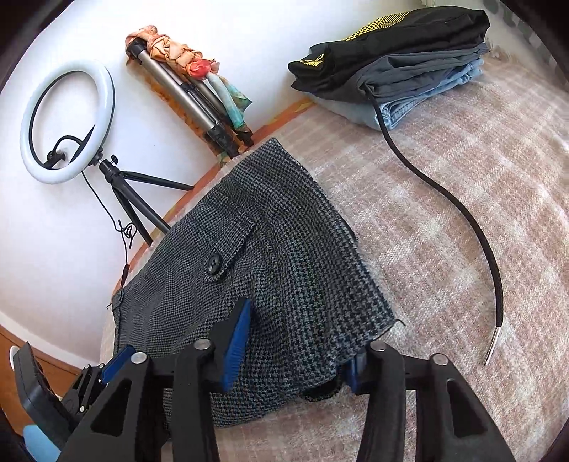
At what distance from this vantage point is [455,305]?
0.09m

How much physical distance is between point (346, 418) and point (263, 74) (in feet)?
1.51

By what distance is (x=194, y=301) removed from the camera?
0.18 metres

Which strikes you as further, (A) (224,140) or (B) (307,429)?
(A) (224,140)

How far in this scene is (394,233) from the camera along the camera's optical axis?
0.13 metres

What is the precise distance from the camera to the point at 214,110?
284mm

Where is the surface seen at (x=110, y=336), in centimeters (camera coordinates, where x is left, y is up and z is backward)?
(43.7, -22.4, -37.8)

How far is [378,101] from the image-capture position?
5.39 inches

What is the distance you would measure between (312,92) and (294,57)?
0.13 metres

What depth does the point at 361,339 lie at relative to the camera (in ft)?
0.25

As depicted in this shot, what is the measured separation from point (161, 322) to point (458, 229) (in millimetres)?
269

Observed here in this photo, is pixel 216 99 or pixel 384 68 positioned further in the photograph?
pixel 216 99

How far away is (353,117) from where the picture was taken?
197 millimetres

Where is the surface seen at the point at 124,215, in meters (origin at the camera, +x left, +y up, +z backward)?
(0.389, 0.072, -0.419)

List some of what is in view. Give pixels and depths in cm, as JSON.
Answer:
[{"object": "blanket-covered bed", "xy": [462, 220], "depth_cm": 10.3}]

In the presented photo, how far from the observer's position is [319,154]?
0.715ft

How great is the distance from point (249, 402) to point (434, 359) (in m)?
0.09

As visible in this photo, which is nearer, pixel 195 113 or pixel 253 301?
pixel 253 301
